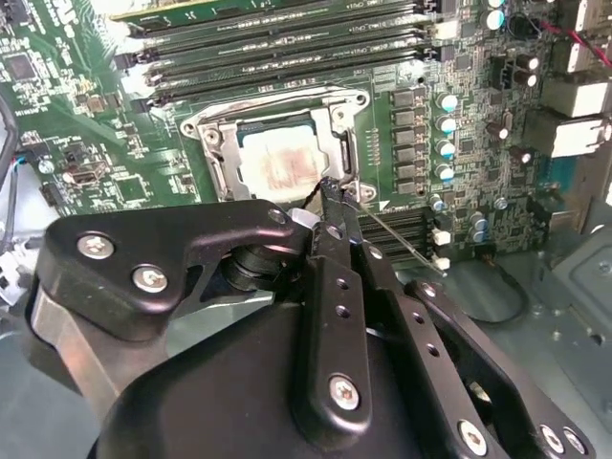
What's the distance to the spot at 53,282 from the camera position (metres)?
0.065 metres
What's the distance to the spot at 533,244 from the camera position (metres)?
0.253 metres
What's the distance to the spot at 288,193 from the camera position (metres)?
0.220 metres
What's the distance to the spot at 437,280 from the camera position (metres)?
0.250 metres
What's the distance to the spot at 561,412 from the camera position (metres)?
0.087 metres
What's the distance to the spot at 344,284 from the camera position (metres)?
0.094 metres
